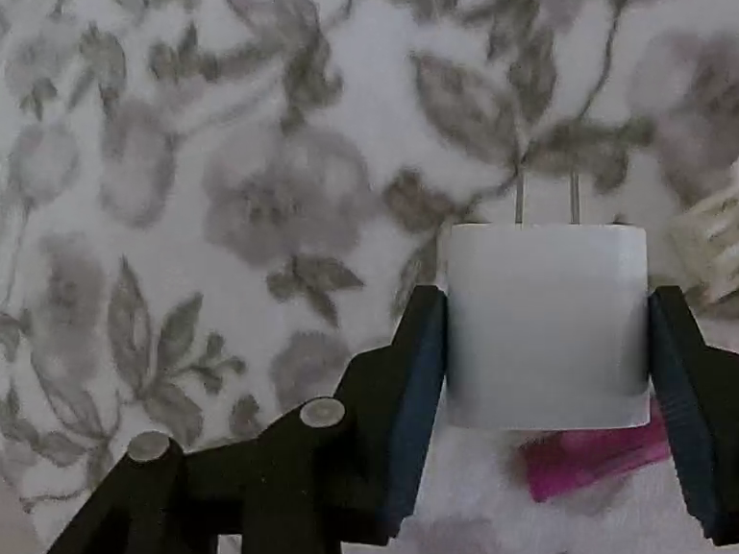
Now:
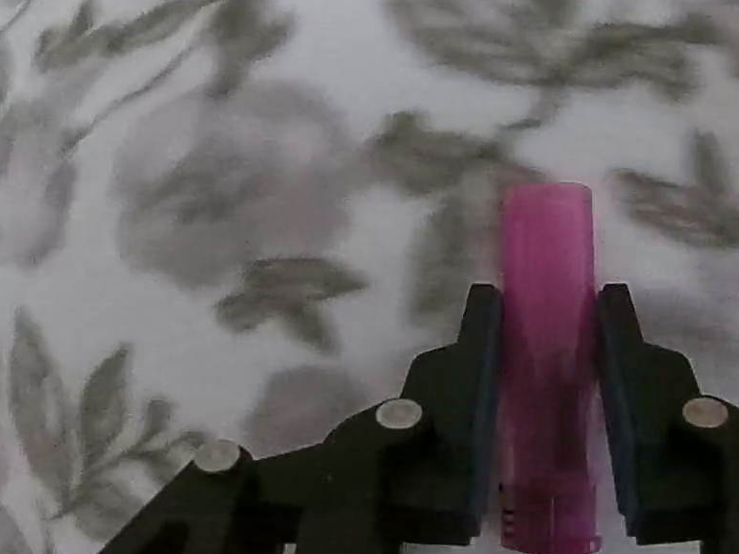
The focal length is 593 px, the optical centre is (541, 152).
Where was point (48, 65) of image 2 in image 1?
[157, 75]
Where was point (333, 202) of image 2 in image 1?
[352, 225]
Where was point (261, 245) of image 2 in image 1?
[302, 245]
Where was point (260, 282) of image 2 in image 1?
[297, 269]
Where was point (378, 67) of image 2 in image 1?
[398, 131]
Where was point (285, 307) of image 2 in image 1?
[311, 290]
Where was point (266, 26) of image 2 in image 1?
[323, 81]
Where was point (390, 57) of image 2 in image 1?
[408, 124]
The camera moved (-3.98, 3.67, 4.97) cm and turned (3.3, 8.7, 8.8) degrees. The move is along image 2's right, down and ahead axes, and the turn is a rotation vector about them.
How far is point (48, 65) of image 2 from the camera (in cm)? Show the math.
Same point in image 1: (157, 75)
Lens distortion: too large to triangulate
Estimated depth ≈ 14.9 cm
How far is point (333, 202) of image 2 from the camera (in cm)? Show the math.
Same point in image 1: (352, 225)
Lens distortion: too large to triangulate
Estimated depth ≈ 13.4 cm
